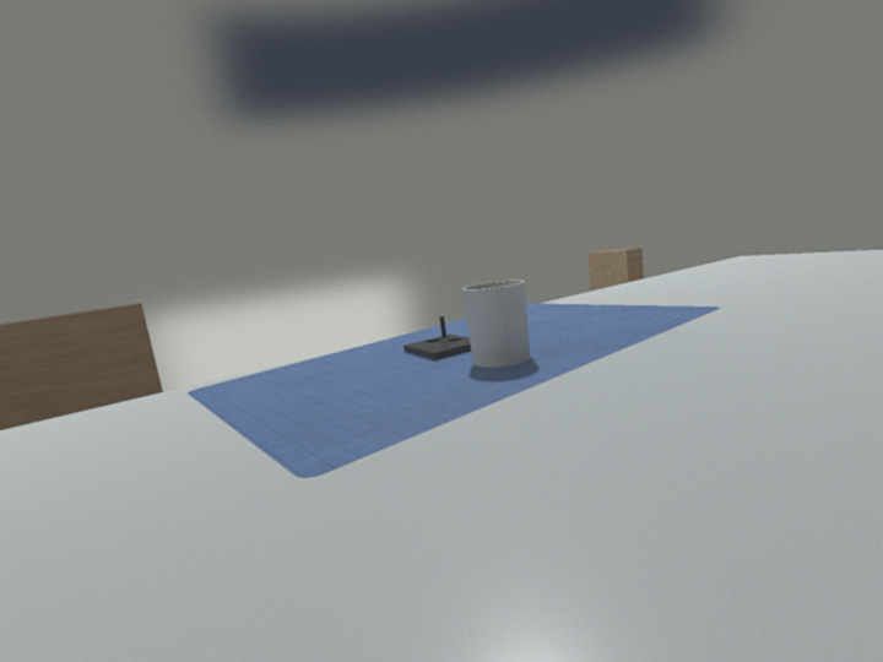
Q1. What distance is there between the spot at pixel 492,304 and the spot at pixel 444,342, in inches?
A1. 6.4in.

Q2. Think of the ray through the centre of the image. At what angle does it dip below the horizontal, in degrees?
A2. 10 degrees.

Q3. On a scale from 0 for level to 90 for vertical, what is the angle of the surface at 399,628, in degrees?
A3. 0 degrees.

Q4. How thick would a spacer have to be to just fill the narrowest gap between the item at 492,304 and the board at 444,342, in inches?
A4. 0.8in.

